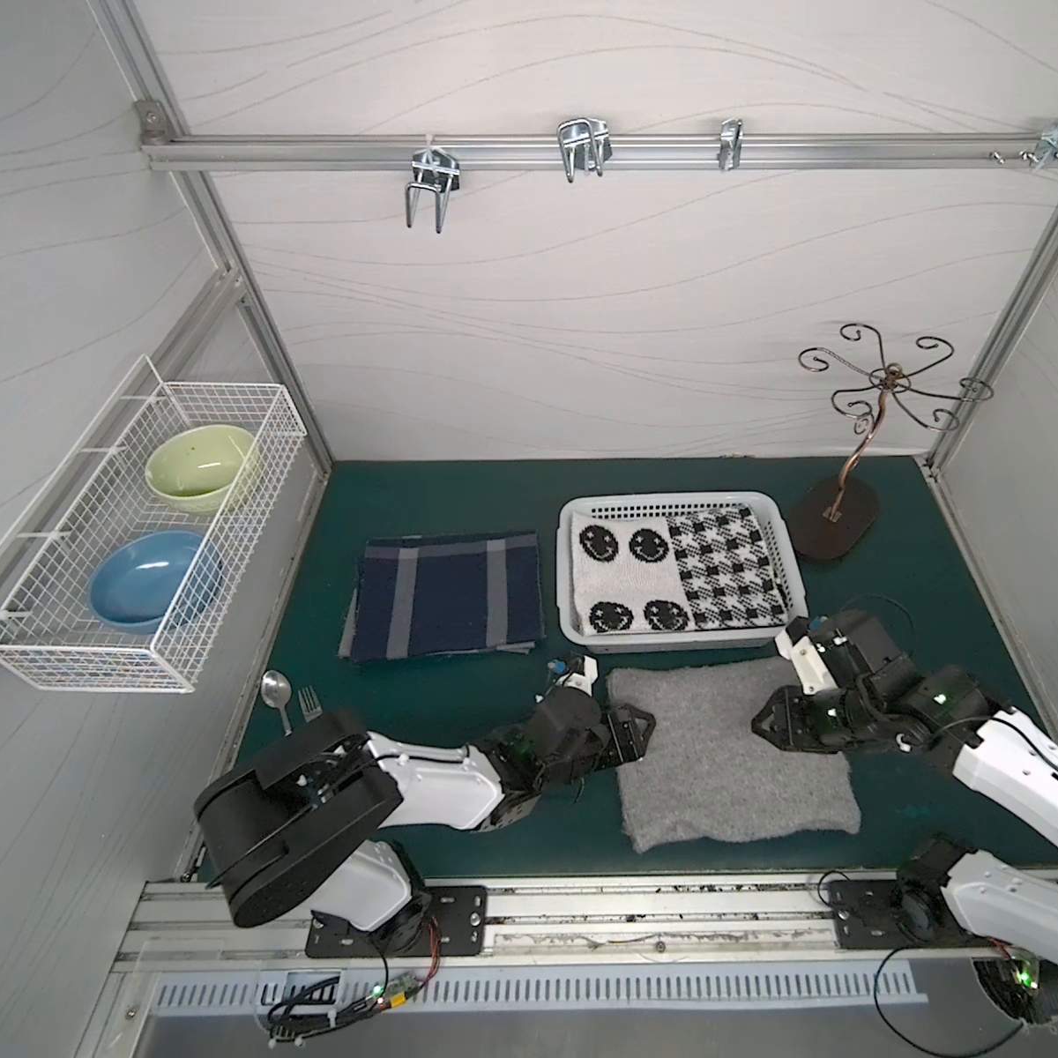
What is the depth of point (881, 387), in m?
0.893
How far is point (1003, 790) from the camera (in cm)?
50.6
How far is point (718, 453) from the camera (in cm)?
126.1
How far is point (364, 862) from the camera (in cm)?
55.6
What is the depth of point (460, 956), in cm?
72.5
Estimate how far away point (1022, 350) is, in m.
1.035
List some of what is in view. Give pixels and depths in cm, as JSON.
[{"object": "navy striped folded scarf", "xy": [413, 595], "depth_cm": 101.3}, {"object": "copper wire jewelry stand", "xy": [832, 518], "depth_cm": 112.4}, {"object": "green ceramic bowl", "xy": [195, 469], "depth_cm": 74.6}, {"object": "right base black cable", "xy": [876, 987], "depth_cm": 66.1}, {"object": "blue ceramic bowl", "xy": [146, 582], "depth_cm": 66.9}, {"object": "metal spoon", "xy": [276, 687], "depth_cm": 91.9}]
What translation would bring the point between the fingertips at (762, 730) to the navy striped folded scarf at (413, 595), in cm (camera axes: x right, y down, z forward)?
-49.3, -13.5, 23.3
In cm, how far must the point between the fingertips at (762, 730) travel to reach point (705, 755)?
9.9
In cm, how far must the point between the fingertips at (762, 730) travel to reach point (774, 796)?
10.0
